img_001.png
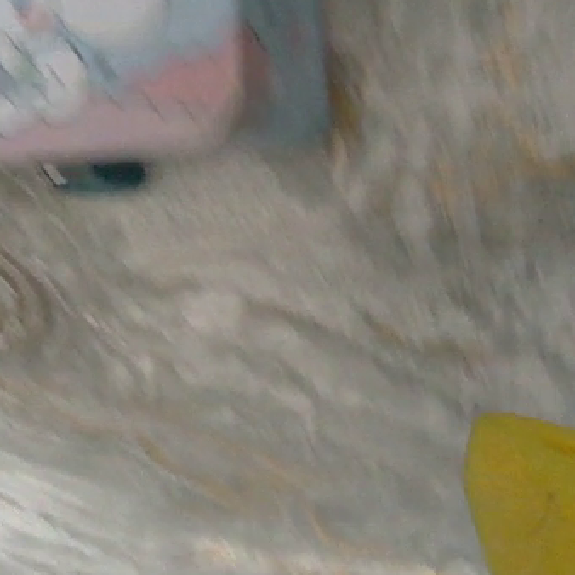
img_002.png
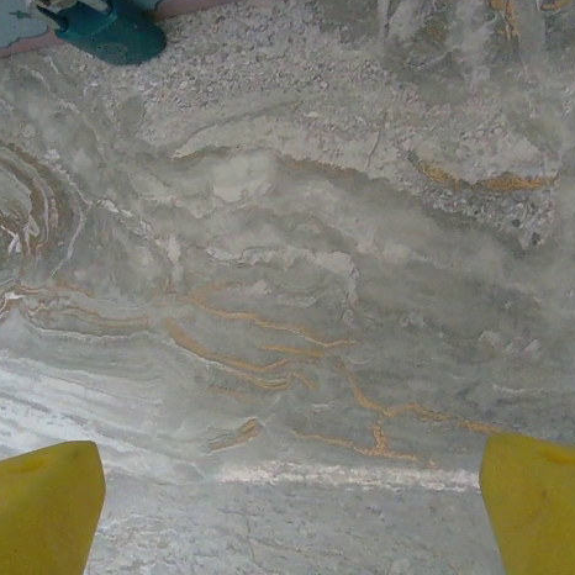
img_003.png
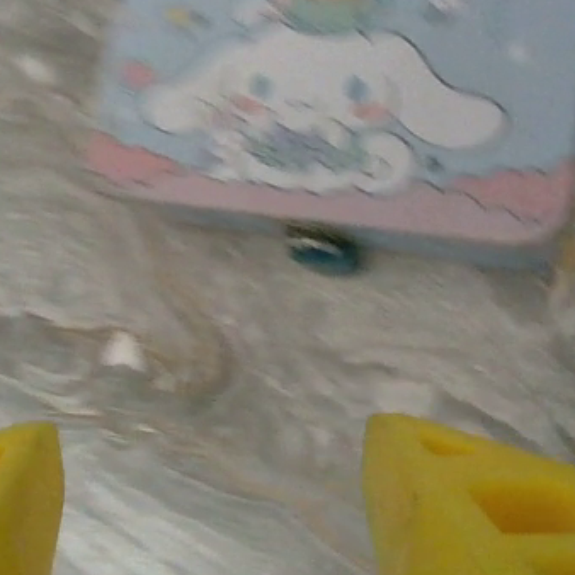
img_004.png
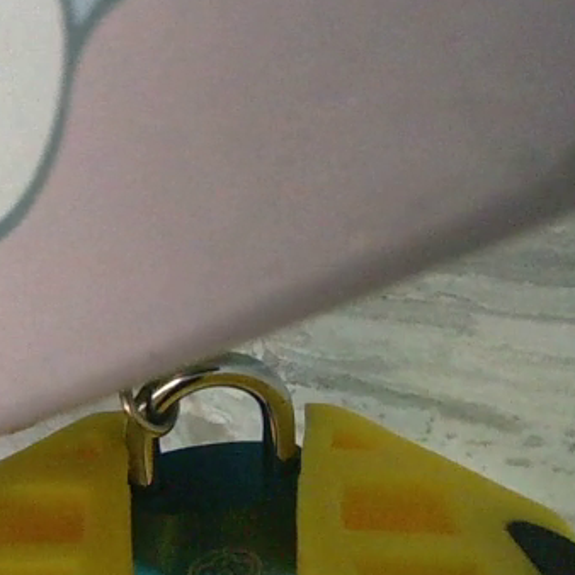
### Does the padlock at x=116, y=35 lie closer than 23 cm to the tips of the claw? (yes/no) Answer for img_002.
Yes.

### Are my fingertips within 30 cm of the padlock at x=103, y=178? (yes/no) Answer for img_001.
Yes.

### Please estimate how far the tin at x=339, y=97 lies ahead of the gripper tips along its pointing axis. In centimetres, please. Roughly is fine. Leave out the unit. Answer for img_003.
15

